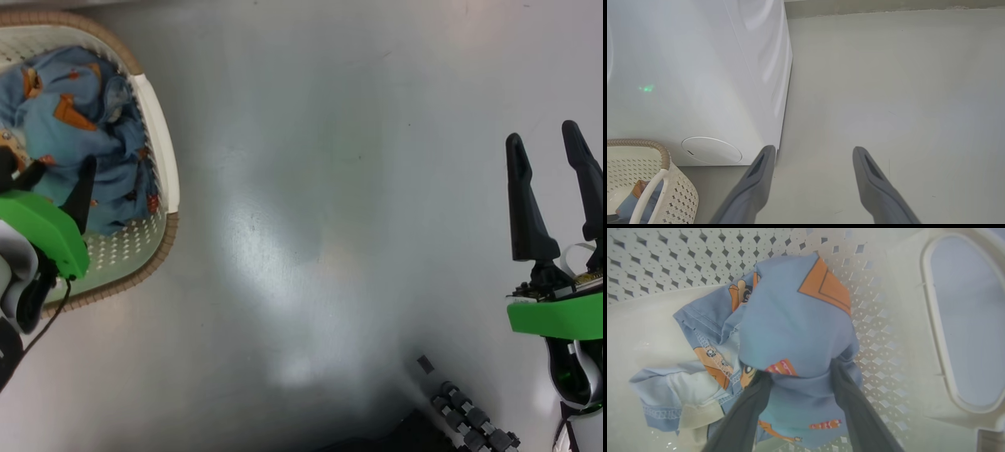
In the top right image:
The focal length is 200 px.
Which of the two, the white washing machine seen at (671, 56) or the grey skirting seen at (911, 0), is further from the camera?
The grey skirting is the more distant one.
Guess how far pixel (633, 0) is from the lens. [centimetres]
It's roughly 16.7 cm from the lens.
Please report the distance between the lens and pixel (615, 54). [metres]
Estimated at 0.209 m.
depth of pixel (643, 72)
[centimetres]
Roughly 22.6 cm from the viewpoint.
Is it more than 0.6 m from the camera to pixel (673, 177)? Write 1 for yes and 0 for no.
0
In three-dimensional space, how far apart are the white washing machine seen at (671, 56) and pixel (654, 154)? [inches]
Just about 8.6 in.
